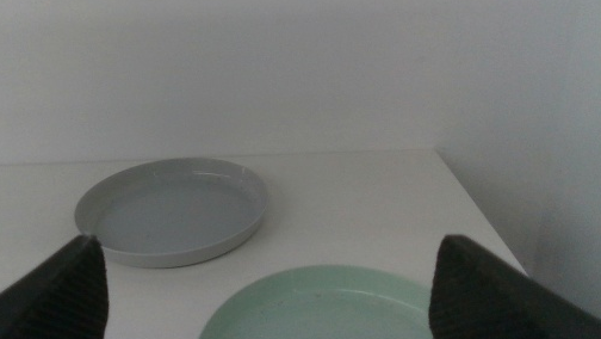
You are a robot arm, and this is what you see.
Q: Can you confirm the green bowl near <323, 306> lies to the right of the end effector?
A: Yes
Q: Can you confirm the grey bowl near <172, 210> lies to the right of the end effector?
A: No
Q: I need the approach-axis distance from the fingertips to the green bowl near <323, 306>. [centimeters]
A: Approximately 22.9 cm
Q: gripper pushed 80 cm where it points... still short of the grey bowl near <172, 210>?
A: No
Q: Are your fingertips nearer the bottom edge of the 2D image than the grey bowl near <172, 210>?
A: Yes
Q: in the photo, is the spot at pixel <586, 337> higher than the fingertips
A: No
